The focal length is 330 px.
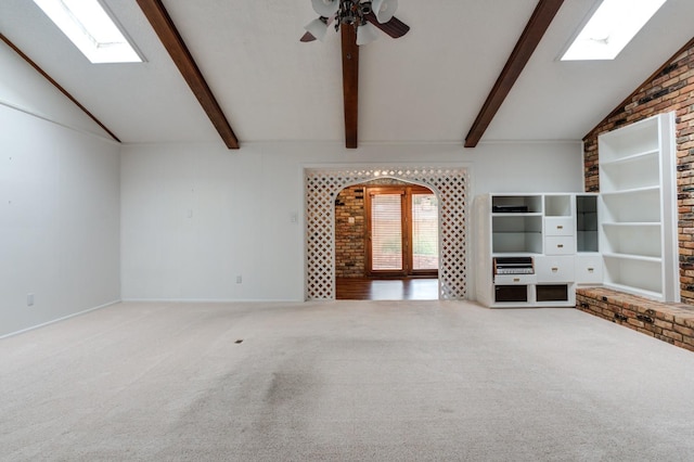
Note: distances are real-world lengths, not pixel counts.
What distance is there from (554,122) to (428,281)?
3.92m

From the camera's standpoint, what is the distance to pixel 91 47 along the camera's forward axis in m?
3.49

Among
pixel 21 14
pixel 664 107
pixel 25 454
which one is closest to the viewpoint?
pixel 25 454

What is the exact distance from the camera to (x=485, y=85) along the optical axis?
3.87m

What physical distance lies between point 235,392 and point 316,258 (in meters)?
3.05

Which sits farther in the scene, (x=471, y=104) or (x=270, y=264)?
(x=270, y=264)

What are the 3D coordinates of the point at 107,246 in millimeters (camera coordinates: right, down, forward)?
(-3429, 226, 4762)

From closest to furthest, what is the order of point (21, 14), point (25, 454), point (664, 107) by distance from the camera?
point (25, 454)
point (21, 14)
point (664, 107)

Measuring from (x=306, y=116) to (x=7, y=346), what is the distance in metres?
3.93

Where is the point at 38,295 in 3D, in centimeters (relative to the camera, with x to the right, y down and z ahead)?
(-345, 72, 371)

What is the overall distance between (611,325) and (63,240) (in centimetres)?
639

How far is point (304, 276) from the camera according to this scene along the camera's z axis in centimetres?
499

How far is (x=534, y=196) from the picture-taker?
15.0ft

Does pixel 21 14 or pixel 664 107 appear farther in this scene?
pixel 664 107

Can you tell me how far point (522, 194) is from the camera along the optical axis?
438cm

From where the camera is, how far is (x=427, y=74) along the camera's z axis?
3719 mm

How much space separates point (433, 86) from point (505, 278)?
103 inches

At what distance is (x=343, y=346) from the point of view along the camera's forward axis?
3047mm

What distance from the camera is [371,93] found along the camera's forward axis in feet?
13.1

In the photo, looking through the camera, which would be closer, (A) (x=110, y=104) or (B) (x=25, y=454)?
(B) (x=25, y=454)

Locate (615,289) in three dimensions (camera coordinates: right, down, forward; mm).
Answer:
(3401, 735, 4207)

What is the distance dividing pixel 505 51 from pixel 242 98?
3022 mm

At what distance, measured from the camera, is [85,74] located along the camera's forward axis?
146 inches
